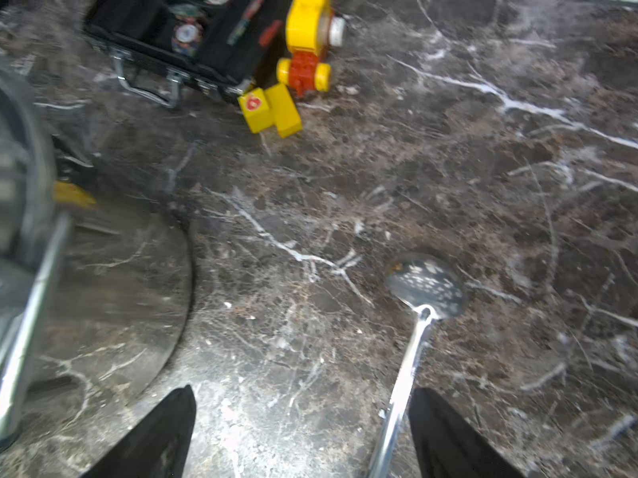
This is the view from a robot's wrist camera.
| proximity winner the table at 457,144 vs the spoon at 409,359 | the spoon |
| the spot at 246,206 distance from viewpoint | 30.6 cm |
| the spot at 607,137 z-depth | 29.9 cm |
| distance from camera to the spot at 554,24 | 34.0 cm |
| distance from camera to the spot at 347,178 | 30.6 cm |
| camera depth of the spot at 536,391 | 24.1 cm |
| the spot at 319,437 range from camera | 24.1 cm |
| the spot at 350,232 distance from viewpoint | 29.0 cm |
